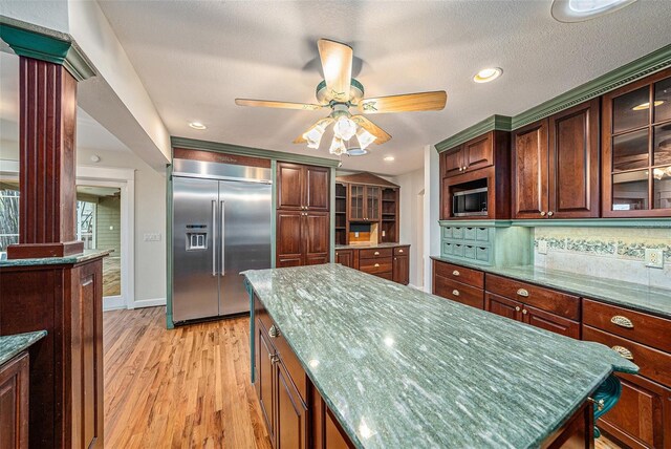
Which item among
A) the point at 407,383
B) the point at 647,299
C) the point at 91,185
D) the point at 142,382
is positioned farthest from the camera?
the point at 91,185

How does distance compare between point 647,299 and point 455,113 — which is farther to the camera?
point 455,113

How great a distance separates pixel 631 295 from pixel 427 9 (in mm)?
1998

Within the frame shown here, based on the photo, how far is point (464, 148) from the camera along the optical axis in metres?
2.76

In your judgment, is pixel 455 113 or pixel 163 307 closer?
pixel 455 113

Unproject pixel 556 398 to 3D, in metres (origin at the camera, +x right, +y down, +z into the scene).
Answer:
(0.52, 0.41, 0.61)

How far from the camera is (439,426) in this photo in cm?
52

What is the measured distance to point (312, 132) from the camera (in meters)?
1.80

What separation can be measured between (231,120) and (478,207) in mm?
2625

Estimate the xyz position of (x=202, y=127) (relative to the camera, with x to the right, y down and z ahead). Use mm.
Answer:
(-1395, -1020, 2723)

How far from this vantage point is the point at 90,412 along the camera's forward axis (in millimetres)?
1271

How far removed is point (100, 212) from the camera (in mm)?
5008

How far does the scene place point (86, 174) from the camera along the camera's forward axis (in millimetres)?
3592

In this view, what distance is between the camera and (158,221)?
401cm

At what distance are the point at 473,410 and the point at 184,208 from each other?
3.45m

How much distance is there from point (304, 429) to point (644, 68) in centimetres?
265

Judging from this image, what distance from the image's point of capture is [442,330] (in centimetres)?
101

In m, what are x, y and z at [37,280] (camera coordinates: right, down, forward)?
(-1.14, 0.22, 0.99)

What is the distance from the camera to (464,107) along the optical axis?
222cm

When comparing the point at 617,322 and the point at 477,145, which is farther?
the point at 477,145

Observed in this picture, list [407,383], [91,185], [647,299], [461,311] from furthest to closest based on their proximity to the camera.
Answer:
[91,185] → [647,299] → [461,311] → [407,383]

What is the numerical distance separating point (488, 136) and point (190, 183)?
335 cm

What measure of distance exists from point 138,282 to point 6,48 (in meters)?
3.65
